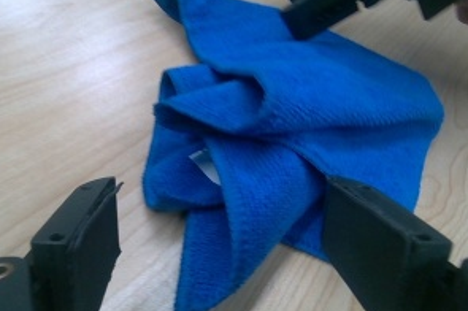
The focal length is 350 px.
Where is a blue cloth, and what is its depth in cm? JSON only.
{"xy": [299, 111], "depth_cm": 14.7}
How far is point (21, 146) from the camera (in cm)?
18.2
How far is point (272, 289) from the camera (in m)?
0.143
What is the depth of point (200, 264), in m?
0.140
